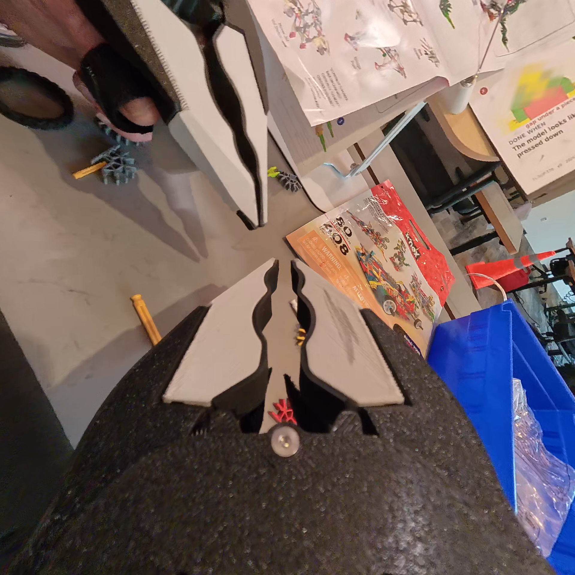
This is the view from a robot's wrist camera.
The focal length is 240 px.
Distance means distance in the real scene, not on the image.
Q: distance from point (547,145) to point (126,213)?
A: 364 mm
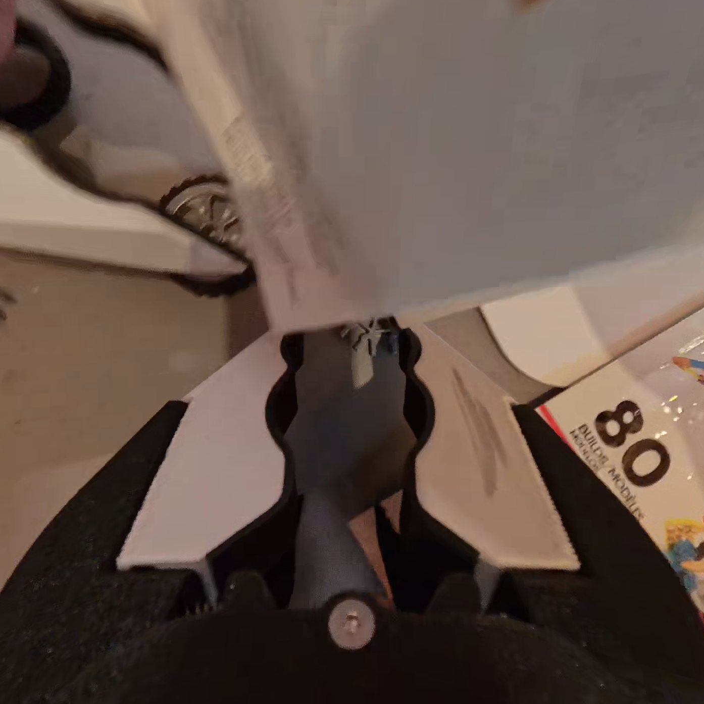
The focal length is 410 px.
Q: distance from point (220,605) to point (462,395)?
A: 65 mm
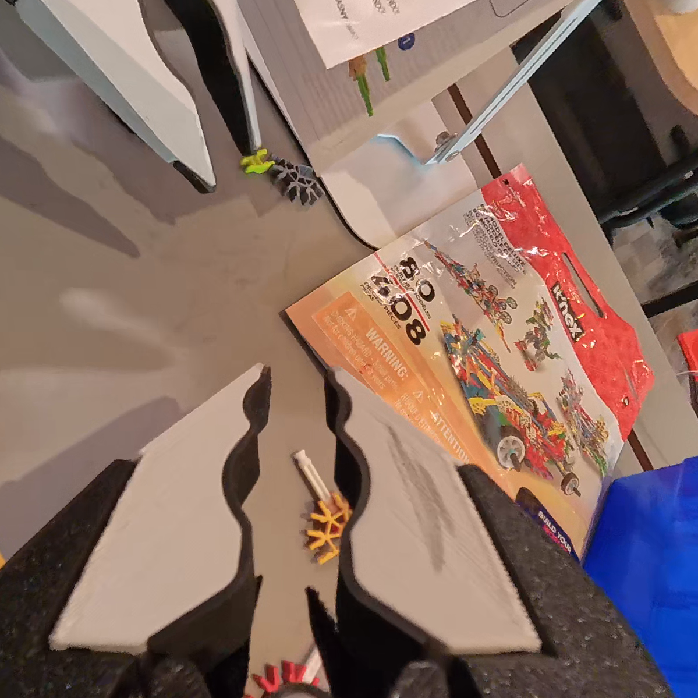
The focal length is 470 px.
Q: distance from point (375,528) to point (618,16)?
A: 1472 mm
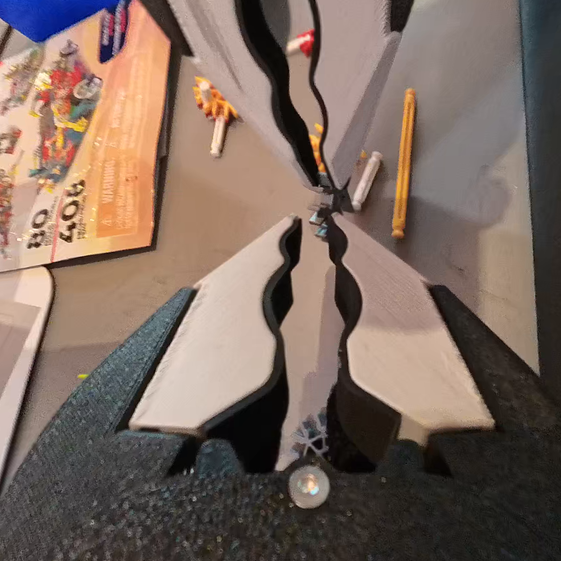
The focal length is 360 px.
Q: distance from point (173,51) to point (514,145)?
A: 266 mm
